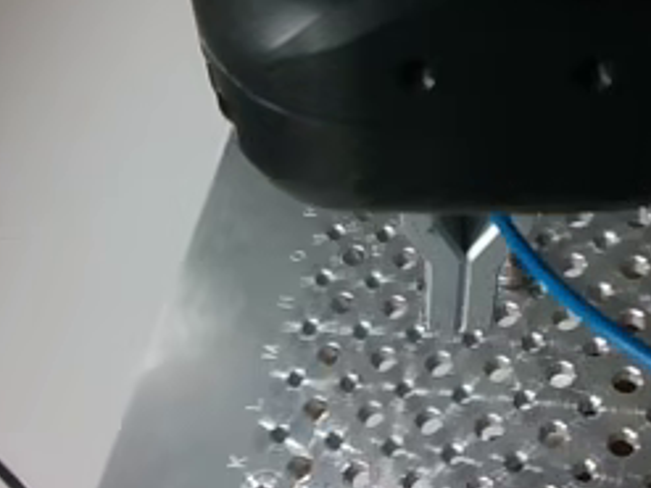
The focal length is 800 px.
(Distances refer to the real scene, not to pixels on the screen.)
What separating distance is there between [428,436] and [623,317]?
0.244 ft

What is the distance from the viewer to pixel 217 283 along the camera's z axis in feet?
1.032

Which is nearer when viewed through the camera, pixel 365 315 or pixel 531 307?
pixel 531 307

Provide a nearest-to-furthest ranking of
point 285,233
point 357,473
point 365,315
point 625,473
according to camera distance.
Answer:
point 625,473
point 357,473
point 365,315
point 285,233

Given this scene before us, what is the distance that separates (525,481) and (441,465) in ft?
0.089

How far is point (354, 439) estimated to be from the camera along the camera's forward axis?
0.865 feet

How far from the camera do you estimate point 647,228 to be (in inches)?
10.44

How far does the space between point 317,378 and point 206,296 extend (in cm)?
6.0

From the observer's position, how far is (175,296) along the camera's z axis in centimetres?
31.7

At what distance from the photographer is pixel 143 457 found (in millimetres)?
286

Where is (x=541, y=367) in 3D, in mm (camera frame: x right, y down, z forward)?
(70, 40, 253)

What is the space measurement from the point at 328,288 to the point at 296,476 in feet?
0.227

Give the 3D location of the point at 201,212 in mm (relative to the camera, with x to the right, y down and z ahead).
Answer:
(-51, -13, 336)

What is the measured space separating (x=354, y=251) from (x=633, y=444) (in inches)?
4.77

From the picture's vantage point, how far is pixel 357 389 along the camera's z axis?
0.893ft

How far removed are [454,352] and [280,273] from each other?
0.077 metres

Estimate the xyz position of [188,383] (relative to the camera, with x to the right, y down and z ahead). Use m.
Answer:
(-0.049, 0.051, 0.295)

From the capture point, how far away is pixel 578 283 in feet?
0.865

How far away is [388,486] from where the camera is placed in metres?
0.251

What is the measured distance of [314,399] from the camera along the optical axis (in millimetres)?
275

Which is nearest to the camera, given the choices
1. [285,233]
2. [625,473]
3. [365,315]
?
[625,473]

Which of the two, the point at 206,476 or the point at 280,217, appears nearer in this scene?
the point at 206,476
